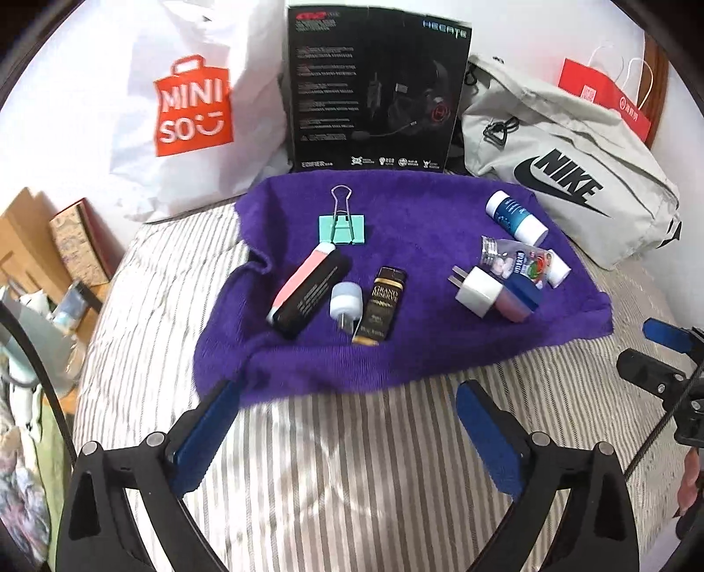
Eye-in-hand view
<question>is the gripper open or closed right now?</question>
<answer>the gripper is open, with its two blue-padded fingers spread apart.</answer>
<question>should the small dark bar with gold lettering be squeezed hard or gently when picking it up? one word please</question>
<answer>gently</answer>
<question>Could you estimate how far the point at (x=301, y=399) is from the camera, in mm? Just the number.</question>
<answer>173</answer>
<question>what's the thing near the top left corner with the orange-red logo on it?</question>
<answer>it's a white miniso bag.</answer>
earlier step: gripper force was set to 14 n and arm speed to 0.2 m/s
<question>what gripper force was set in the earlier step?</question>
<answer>the gripper force was set to 14 n.</answer>
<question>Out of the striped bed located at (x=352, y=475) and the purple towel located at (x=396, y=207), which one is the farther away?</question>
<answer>purple towel</answer>
